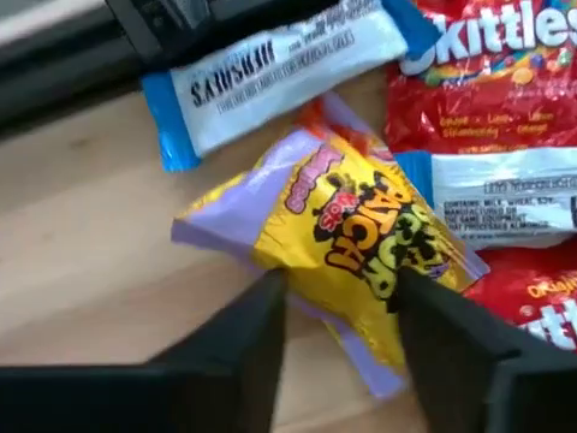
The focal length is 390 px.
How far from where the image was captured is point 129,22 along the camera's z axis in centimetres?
12.0

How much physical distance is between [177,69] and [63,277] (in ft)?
0.266

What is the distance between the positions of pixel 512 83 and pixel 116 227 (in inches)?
5.35

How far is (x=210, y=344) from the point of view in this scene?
0.212 feet

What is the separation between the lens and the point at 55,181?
0.141 m

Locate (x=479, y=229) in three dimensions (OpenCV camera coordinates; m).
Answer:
(0.055, 0.004, 0.110)

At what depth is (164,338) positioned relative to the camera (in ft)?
0.434

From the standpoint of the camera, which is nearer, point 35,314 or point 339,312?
point 339,312

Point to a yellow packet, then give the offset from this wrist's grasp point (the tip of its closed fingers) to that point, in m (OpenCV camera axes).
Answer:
[345,235], offset (-0.002, -0.014, -0.010)

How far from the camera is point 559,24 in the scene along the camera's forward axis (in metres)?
0.111

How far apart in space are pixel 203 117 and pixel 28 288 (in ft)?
0.286

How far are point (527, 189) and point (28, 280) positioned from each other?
6.50 inches

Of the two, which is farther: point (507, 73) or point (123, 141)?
point (123, 141)

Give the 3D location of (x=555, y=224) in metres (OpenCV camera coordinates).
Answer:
(0.076, 0.002, 0.105)

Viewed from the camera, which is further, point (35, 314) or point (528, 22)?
point (35, 314)

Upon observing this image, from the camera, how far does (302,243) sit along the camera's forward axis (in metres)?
0.099

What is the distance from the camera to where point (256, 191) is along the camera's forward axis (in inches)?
3.93

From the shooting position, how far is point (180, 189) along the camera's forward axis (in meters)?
0.134
